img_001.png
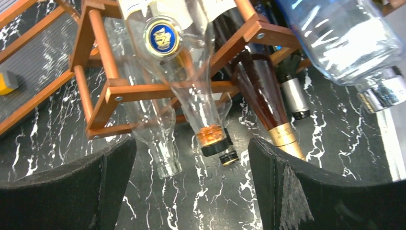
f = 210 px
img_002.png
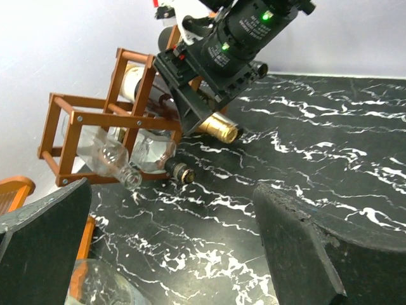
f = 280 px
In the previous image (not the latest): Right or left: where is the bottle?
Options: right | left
right
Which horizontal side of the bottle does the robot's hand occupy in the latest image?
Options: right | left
right
